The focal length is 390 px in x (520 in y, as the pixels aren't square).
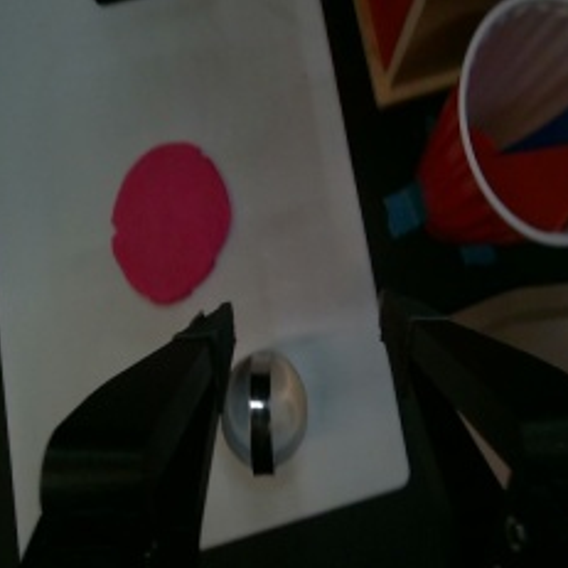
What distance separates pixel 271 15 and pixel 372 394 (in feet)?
0.712

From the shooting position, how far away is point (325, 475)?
10.49 inches

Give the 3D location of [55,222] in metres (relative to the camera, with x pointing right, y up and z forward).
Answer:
(-0.160, 0.032, 0.269)

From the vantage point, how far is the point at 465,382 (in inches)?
3.44

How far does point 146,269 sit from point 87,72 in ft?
0.381

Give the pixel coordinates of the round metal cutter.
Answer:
[266,409]

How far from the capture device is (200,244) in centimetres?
26.9

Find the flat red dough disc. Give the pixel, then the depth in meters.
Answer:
[170,217], 0.269 meters

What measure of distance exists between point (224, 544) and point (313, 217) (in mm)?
179

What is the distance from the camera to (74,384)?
26.5 cm

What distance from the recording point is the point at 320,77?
0.903 ft

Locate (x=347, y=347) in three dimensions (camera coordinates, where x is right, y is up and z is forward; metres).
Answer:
(0.045, -0.033, 0.270)

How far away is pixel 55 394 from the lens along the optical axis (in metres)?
0.264

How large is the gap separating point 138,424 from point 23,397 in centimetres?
24.1

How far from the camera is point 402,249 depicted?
10.83 inches

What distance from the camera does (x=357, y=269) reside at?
0.272 metres

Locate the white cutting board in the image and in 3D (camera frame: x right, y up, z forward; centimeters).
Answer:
[244,109], at (-2.8, 9.4, 27.5)
